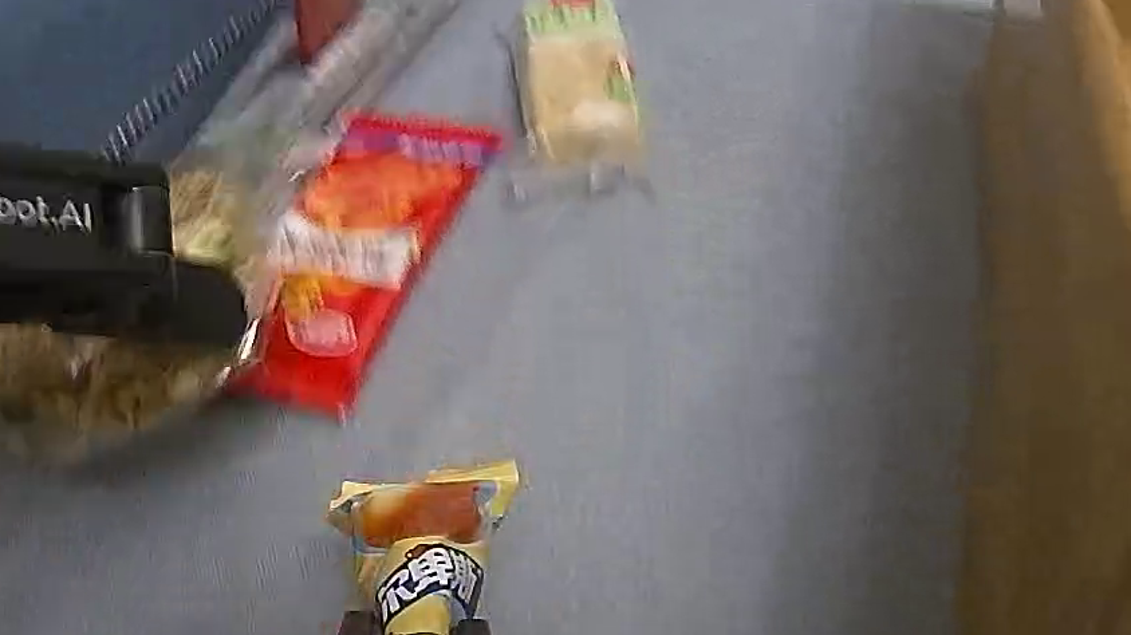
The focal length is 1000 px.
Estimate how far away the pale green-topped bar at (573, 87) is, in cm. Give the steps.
True span ≈ 4.2 cm
Endpoints: (518, 98), (634, 76)
Apparent span = √((634 - 518)² + (98 - 76)²) = 118 px
Distance from the camera = focal length · true span / apparent span = 1000 · 4.2 / 118 = 35.6 cm
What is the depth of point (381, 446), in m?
0.28
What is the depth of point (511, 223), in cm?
33.1
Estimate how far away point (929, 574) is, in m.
0.22
